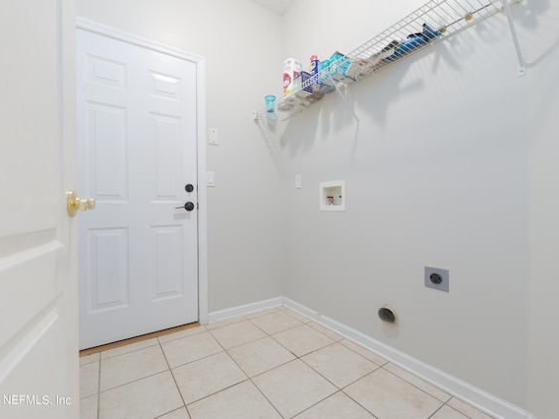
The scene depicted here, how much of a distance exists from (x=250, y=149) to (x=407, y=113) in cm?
121

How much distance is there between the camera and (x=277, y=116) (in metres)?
2.27

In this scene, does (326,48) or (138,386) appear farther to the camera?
(326,48)

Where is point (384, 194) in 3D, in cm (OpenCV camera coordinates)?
(61, -9, 151)

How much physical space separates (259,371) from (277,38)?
2568mm

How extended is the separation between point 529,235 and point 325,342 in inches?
47.5

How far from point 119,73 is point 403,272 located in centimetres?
212

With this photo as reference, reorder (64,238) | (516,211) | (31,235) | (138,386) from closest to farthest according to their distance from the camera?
(31,235)
(64,238)
(516,211)
(138,386)

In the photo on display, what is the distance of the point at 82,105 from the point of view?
1555 millimetres

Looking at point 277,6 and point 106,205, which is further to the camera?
point 277,6

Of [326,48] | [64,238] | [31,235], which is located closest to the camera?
[31,235]

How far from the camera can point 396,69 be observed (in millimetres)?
1438

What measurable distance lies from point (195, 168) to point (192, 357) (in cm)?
125

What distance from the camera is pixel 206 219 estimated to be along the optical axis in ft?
6.46

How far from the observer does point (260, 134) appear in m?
2.21

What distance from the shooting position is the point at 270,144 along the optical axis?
7.43 ft

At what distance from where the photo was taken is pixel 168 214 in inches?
72.9

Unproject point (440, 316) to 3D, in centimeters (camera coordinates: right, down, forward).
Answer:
(78, 52, 126)

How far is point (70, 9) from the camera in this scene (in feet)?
2.25

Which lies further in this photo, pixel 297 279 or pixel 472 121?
pixel 297 279

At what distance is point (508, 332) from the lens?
1.05 meters

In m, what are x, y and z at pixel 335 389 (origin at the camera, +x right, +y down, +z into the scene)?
(0.26, 0.86, 1.24)

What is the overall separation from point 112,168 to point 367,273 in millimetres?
1737
